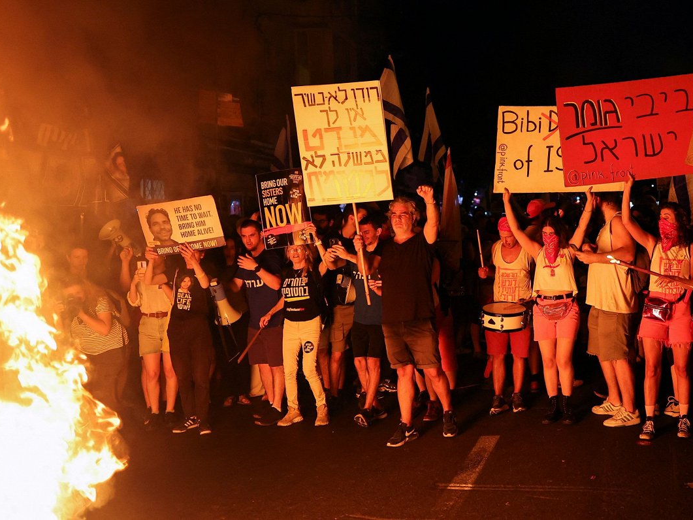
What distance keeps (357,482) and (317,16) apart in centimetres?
2308

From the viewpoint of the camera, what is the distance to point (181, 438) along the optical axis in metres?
7.21

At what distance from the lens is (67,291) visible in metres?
7.10

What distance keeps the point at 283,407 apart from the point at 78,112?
3753 mm

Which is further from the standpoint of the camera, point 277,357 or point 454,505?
point 277,357

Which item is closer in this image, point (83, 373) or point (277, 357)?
point (83, 373)

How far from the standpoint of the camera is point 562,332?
676cm

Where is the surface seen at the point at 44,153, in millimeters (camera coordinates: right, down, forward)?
(-3260, -1151, 8203)

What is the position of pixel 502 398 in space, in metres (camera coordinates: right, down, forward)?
(1.55, 1.37, 7.48)

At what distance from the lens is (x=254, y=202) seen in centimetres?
1936

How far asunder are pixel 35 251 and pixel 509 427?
440 cm

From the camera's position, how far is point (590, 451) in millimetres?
6005

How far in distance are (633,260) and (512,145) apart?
1.69m

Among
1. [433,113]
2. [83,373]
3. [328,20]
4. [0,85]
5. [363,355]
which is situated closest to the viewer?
[83,373]

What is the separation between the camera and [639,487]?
204 inches

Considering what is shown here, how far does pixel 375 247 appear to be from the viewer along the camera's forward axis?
6.94 m

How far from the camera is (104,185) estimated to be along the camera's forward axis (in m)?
9.21

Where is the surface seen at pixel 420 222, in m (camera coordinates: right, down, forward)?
(1.06, -0.54, 10.81)

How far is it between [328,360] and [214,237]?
184 centimetres

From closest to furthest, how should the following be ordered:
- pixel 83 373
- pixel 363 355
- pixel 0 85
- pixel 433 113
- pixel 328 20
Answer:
pixel 83 373 → pixel 0 85 → pixel 363 355 → pixel 433 113 → pixel 328 20

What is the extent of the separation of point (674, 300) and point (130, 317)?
5313 millimetres

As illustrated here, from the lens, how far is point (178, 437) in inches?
286

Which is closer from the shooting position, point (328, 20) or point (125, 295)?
point (125, 295)
